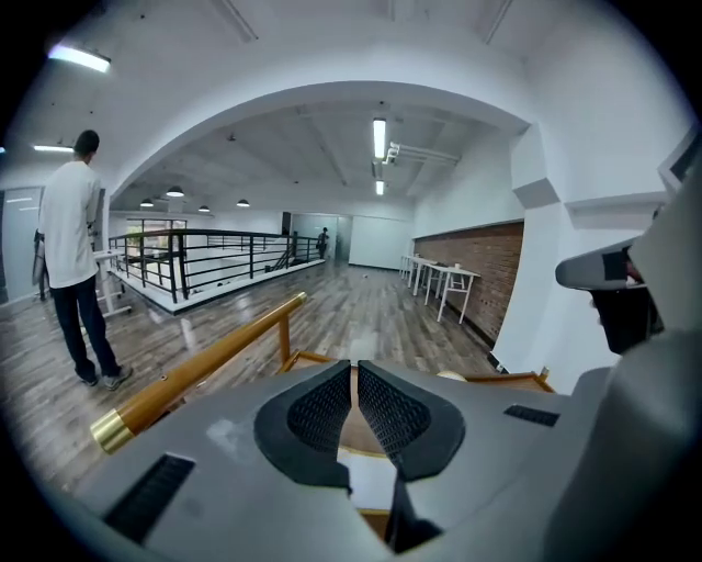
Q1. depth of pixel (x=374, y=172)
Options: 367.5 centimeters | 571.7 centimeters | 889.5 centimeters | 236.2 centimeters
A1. 367.5 centimeters

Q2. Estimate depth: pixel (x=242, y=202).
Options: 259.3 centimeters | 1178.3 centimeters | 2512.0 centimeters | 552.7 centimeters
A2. 552.7 centimeters

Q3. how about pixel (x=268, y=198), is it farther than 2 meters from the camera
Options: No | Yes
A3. Yes

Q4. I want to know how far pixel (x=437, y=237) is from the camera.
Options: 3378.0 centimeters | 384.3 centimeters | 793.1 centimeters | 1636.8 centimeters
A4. 384.3 centimeters

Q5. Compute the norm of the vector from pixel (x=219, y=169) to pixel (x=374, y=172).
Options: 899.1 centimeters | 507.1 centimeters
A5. 507.1 centimeters

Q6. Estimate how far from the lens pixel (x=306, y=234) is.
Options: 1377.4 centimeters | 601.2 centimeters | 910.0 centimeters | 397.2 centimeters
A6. 601.2 centimeters

